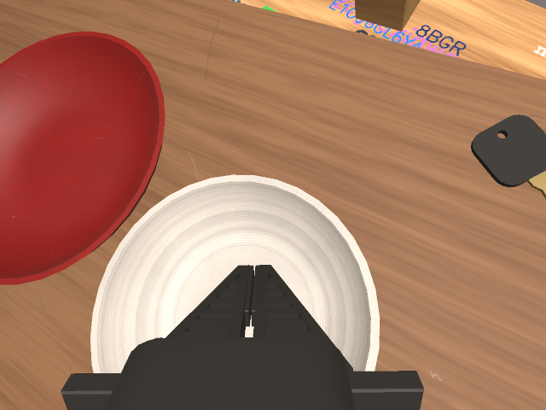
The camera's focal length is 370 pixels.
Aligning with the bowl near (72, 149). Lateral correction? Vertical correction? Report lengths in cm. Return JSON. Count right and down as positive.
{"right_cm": -11.1, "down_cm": -2.2}
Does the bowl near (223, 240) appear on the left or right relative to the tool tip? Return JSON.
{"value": "left"}
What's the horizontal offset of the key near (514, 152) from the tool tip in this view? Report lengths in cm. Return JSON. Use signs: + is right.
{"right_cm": 11.0}
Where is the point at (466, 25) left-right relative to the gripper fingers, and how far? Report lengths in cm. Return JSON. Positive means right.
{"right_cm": 10.3}
